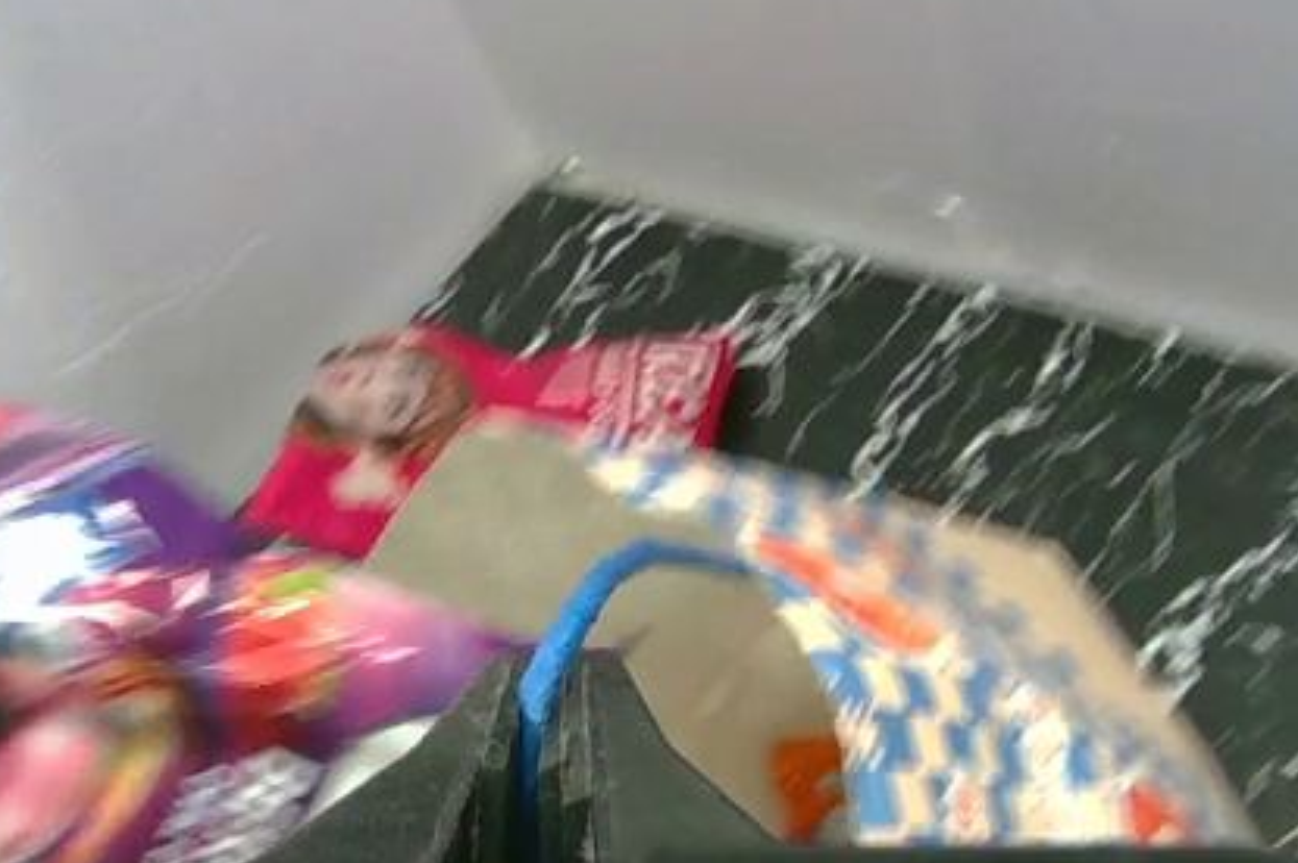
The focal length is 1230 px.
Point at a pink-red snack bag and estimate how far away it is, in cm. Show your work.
Position in the image: (392, 398)
Endpoints: (265, 479), (720, 333)
Size in the image = √((720 − 265)² + (479 − 333)²) = 478 px
True size ≈ 26.8 cm
Distance = focal length × true size / size in the image = 1230 × 26.8 / 478 = 69.0 cm
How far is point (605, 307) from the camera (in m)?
0.808
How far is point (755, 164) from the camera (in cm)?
78.1
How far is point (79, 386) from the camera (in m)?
0.755
